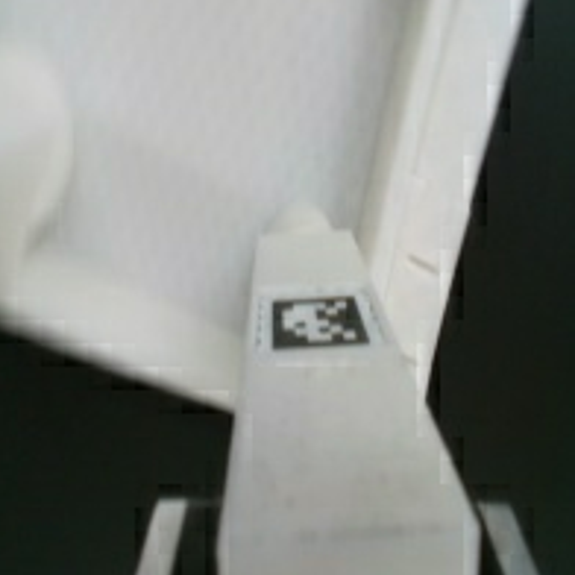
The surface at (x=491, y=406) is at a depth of 8.0 inches.
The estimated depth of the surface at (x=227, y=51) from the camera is 6.7 inches.
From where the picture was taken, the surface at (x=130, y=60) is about 6.7 inches away.
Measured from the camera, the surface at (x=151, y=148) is 6.9 inches away.
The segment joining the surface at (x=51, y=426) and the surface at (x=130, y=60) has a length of 3.6 inches.
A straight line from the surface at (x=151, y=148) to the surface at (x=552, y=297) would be 6.6 inches long.
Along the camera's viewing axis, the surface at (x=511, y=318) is 7.7 inches out.
